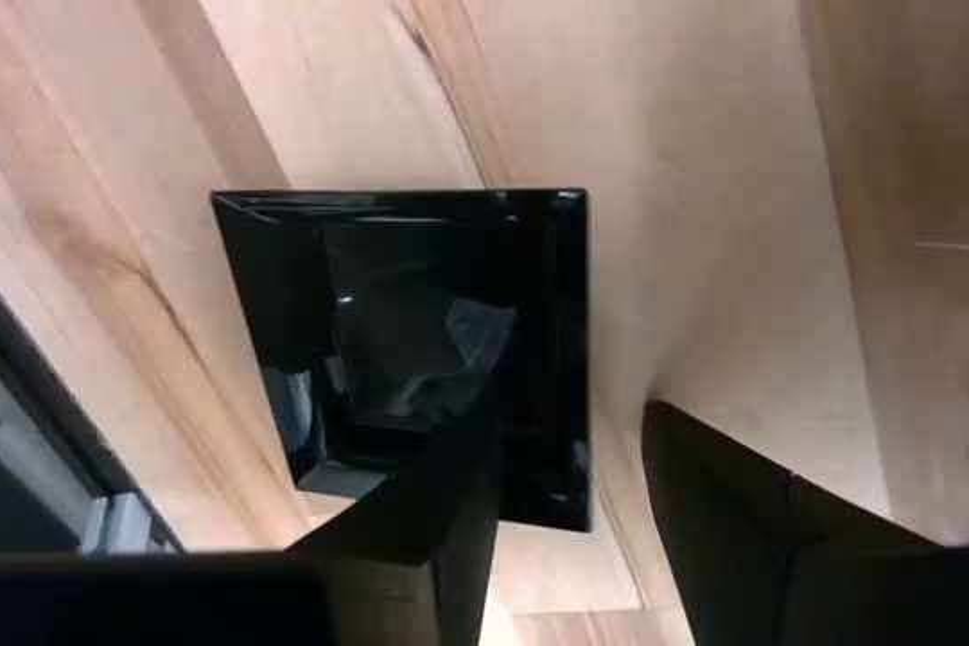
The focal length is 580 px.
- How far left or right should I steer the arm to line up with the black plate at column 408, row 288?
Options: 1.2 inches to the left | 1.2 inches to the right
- 1.2 inches to the left
